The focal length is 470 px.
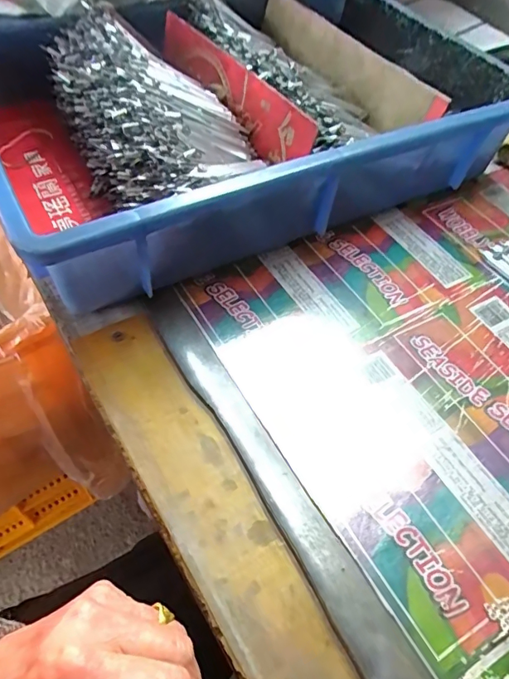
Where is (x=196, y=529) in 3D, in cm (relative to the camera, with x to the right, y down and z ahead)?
(-3.1, 10.3, 24.4)

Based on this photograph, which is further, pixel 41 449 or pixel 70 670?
pixel 41 449

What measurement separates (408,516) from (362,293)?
17.0 cm

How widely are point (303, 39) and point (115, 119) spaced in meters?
0.218

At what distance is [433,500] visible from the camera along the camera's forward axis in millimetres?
265

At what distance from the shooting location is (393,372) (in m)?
0.322

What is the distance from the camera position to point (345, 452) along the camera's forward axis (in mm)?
279

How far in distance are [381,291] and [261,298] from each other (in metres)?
0.092

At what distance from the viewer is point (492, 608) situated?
0.757ft

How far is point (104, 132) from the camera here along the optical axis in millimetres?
368

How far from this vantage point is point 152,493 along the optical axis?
0.253m

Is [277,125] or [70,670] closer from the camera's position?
[70,670]

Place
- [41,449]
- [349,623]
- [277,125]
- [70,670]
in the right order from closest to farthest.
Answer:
[70,670] < [349,623] < [277,125] < [41,449]

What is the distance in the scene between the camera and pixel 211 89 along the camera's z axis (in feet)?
1.355

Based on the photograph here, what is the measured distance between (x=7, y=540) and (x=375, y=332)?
0.787 meters

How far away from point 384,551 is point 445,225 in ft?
0.950

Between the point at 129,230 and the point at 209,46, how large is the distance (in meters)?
0.212

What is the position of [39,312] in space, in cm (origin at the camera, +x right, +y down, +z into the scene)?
(-22.3, -2.6, 48.1)

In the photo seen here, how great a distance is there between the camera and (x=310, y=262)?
38.2 centimetres

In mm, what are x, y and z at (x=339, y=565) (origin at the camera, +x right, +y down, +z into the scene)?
(45, 118, 236)

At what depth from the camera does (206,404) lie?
29.2 cm

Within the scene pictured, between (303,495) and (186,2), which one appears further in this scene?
(186,2)

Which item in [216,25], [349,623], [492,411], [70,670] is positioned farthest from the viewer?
[216,25]
